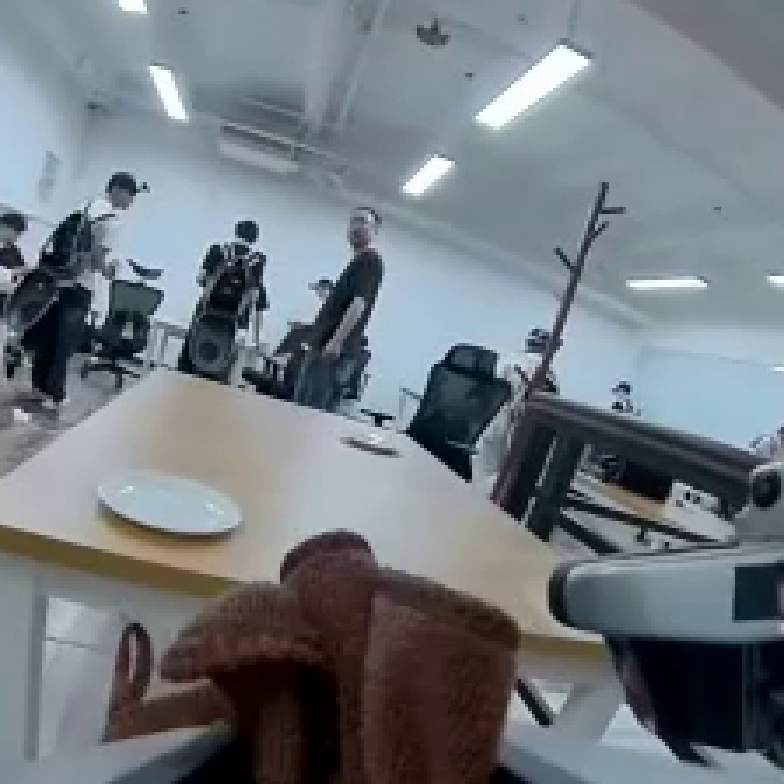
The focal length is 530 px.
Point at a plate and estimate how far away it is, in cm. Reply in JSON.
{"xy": [169, 509], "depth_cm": 54.4}
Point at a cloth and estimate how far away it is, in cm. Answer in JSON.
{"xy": [407, 701], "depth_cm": 8.2}
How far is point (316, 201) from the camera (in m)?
5.524
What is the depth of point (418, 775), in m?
0.079
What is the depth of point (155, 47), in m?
4.002
